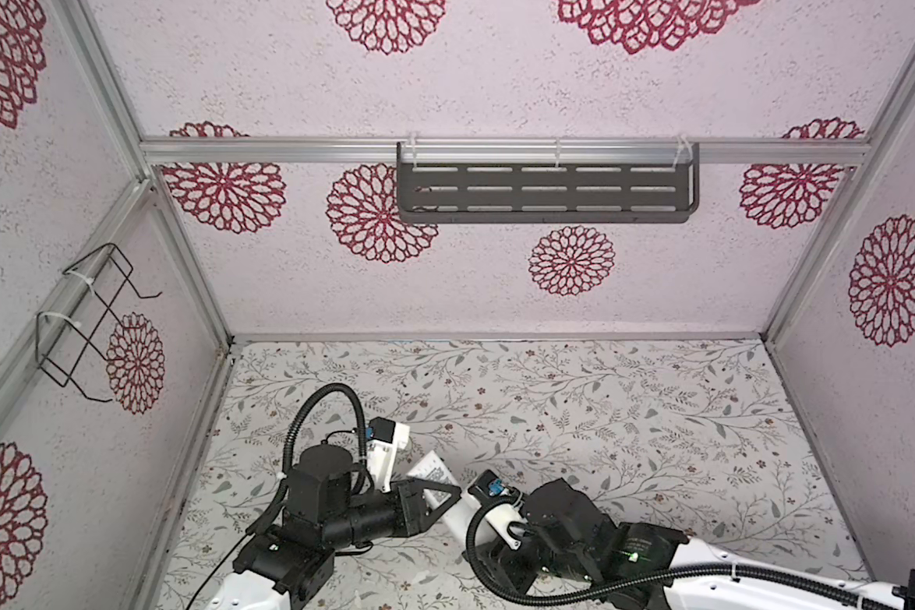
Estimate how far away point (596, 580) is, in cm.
58.5
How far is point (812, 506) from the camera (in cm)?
98.6
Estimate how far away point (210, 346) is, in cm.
125.2
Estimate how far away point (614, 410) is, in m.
1.121
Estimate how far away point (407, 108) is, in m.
0.911
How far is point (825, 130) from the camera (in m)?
0.942
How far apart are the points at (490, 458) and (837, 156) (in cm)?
77.0
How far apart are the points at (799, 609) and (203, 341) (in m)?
1.160
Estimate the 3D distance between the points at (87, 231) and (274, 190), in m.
0.299
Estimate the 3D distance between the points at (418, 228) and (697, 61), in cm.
52.3
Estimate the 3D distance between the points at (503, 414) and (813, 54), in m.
0.745
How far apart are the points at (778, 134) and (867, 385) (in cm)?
45.2
